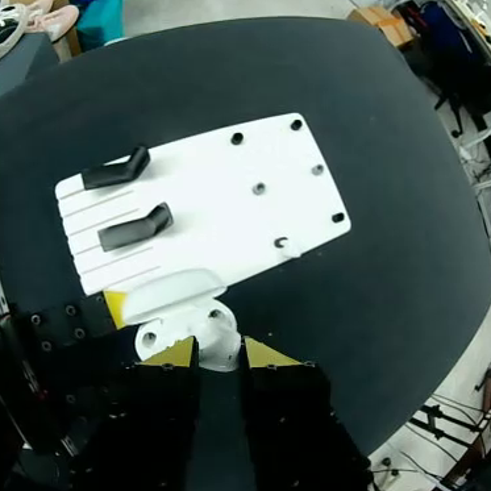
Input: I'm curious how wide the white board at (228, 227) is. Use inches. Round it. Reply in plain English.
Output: My estimate is 6 in.
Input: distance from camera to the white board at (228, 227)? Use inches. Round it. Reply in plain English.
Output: I'd say 11 in.
